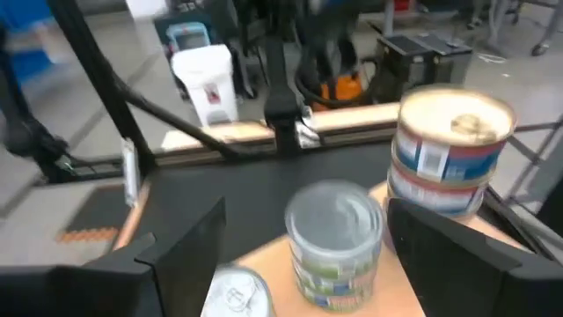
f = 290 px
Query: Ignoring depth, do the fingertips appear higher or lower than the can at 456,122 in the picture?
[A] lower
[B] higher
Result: [A] lower
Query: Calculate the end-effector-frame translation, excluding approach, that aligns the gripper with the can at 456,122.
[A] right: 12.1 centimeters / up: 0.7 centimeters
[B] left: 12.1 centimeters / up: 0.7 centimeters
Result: [A] right: 12.1 centimeters / up: 0.7 centimeters
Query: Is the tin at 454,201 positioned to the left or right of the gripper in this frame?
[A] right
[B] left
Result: [A] right
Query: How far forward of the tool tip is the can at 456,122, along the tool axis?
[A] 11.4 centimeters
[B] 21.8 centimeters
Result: [A] 11.4 centimeters
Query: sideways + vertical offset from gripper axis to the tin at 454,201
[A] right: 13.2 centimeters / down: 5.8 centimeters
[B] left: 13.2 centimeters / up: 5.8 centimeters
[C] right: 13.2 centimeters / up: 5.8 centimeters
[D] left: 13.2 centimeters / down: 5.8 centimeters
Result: [A] right: 13.2 centimeters / down: 5.8 centimeters
